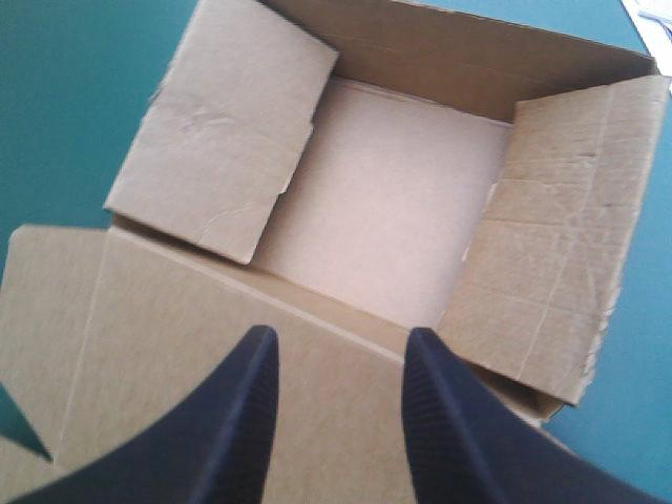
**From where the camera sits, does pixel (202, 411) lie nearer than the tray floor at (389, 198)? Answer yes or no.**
Yes.

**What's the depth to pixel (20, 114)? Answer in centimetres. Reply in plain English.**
The range from the camera to pixel (20, 114) is 50.6 centimetres.

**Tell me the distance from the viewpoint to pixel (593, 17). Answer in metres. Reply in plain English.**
From the viewpoint of this photo, pixel (593, 17) is 0.387 metres away.

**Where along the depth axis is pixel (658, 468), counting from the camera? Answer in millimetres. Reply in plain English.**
From the lens, pixel (658, 468) is about 314 millimetres away.

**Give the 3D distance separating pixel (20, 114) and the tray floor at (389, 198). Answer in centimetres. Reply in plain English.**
The segment joining pixel (20, 114) and the tray floor at (389, 198) has a length of 37.4 centimetres.

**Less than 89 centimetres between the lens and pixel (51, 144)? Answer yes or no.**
Yes.

